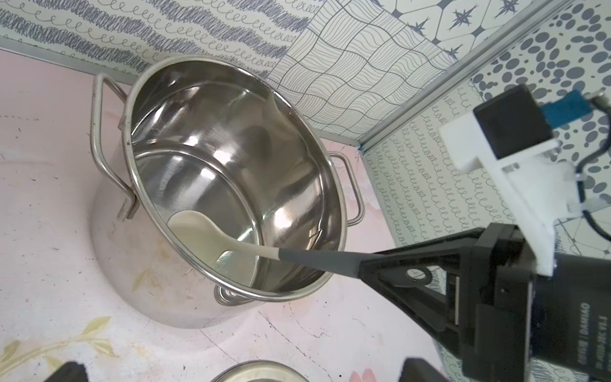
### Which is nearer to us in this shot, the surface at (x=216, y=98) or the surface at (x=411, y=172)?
The surface at (x=216, y=98), by the look of it.

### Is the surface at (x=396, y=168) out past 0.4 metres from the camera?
Yes.

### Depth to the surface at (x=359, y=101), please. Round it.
Its depth is about 0.79 metres.

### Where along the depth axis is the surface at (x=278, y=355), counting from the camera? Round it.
Its depth is about 0.45 metres.

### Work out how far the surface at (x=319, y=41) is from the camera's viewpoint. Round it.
Roughly 0.59 metres from the viewpoint.

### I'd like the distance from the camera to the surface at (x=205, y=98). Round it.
Estimated at 0.41 metres.

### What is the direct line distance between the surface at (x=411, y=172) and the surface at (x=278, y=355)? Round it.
I get 0.57 metres.

